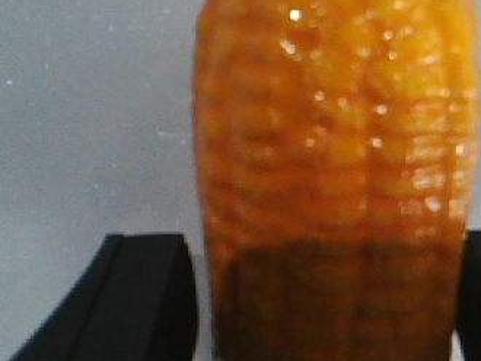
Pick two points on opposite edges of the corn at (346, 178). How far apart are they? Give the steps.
Real size ≈ 3.9 cm
Edge pixels: (197, 178), (472, 178)
Size in the image = 472 - 197 = 275 px
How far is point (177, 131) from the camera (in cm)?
13.4
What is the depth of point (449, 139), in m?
0.093
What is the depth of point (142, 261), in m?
0.102
